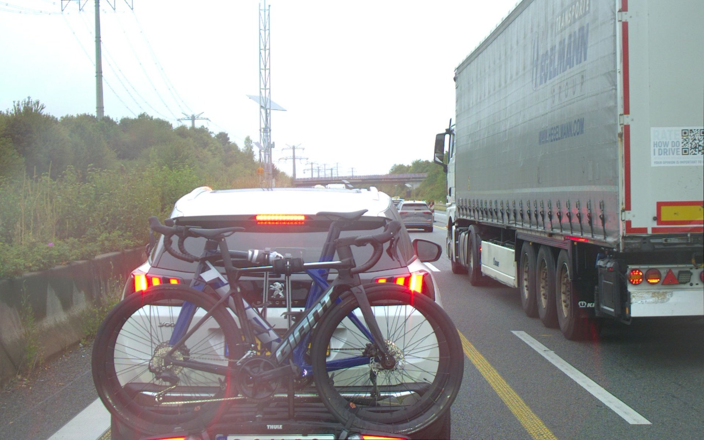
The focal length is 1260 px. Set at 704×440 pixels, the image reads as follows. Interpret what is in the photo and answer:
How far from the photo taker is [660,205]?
33.6 feet

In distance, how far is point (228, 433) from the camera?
18.1 ft

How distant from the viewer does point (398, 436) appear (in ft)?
18.8

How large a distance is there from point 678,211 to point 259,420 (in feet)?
17.1

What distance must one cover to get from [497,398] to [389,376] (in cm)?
407

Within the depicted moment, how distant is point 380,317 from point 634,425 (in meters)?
3.17

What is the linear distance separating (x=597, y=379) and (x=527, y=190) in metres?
5.83

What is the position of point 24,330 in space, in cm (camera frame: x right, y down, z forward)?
(-280, 99, 1081)

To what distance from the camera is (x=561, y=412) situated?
902cm

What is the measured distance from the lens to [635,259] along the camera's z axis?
1115 cm

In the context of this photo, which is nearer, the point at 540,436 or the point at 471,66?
the point at 540,436

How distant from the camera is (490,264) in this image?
68.5 feet

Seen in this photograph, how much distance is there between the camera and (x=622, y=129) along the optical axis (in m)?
10.6

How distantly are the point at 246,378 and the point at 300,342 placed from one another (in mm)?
302

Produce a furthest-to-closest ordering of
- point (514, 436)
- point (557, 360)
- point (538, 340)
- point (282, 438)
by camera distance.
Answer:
point (538, 340), point (557, 360), point (514, 436), point (282, 438)

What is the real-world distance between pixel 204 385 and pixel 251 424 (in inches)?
19.3

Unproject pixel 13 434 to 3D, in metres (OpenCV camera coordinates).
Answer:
(-2.19, 1.41, 8.17)

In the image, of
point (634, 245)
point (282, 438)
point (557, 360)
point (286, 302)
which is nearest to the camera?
point (282, 438)

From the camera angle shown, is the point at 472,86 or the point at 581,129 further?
the point at 472,86

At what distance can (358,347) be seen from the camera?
619cm

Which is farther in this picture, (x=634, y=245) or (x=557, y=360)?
(x=557, y=360)

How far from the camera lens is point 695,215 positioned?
10171mm

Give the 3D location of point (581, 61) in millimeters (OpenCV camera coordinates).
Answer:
(2296, -1516, 12444)
